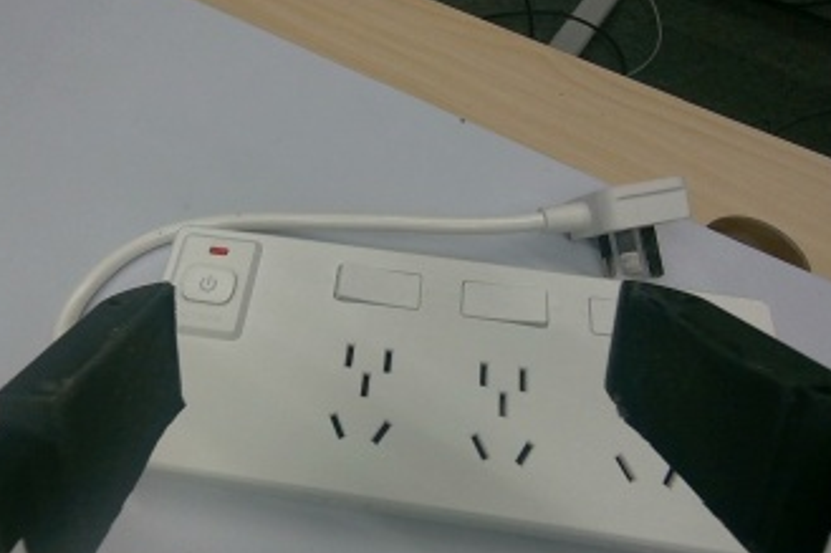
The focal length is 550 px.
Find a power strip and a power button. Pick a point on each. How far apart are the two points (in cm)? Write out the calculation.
Power strip: at (392, 372), depth ≈ 17.8 cm
Power button: at (208, 281), depth ≈ 19.3 cm
Difference across the image ≈ 7.0 cm
Depth difference = 19.3 - 17.8 = 1.5 cm
Straight-line distance = √(difference across the image² + depth difference²) = √(7.0² + 1.5²) = 7.2 cm
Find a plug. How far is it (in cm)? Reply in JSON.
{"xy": [617, 215], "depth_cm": 19.9}
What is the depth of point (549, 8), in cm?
132.2
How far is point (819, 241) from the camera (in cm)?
25.9
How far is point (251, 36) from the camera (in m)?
0.292
